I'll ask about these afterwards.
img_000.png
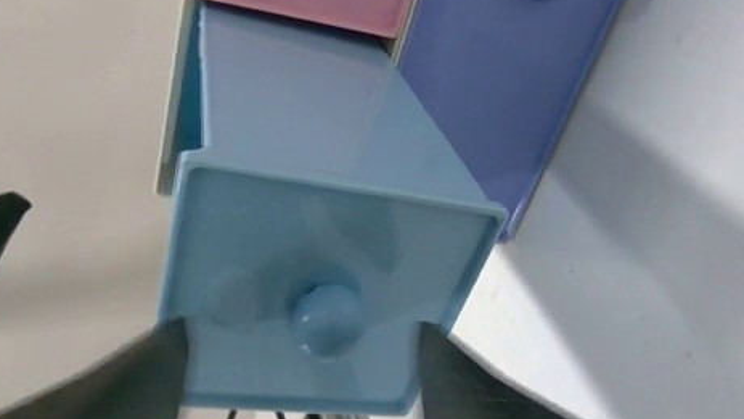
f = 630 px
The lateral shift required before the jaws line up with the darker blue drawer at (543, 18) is 86 mm right.
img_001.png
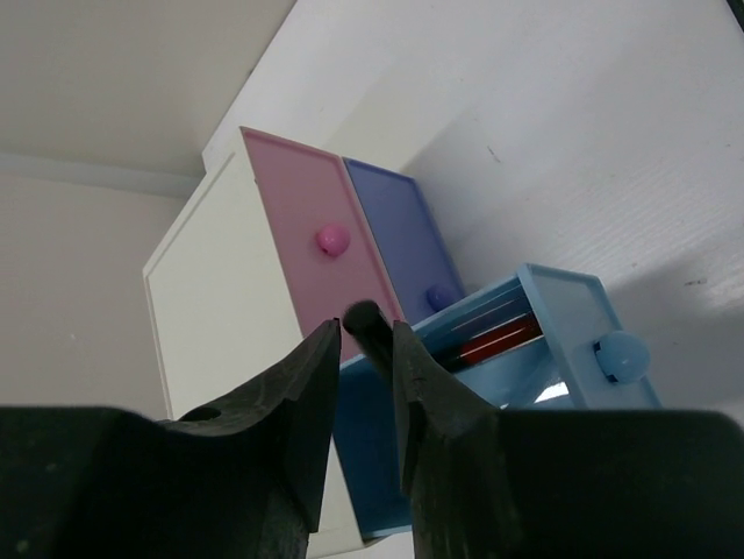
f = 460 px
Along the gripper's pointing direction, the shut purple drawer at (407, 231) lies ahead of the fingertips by 156 mm.
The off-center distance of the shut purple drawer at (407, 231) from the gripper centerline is 23 mm right.
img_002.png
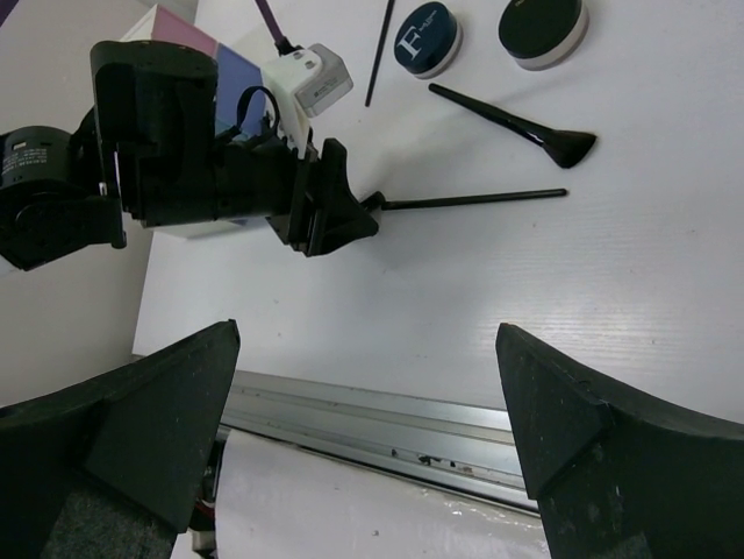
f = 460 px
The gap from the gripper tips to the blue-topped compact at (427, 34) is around 365 mm.
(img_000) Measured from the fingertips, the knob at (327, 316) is 8 mm away.
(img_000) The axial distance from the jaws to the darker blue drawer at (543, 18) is 136 mm.
